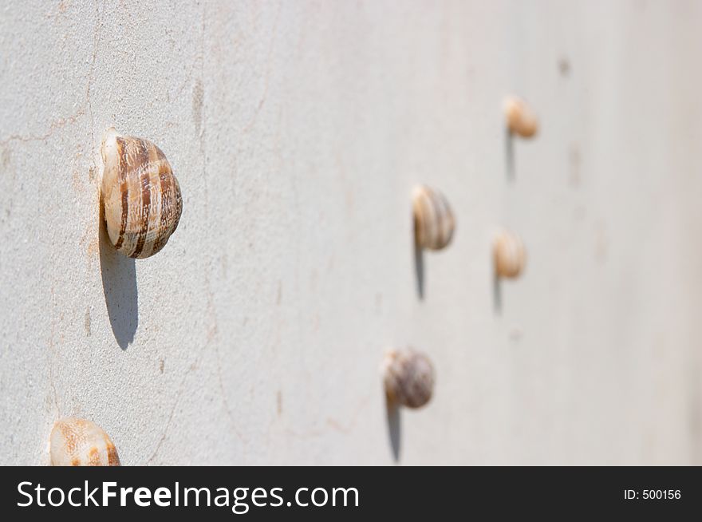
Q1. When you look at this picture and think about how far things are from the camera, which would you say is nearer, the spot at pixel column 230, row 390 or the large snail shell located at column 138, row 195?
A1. large snail shell located at column 138, row 195

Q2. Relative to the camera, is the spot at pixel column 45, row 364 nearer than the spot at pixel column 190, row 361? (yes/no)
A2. yes

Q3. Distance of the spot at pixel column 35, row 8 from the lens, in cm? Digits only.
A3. 28

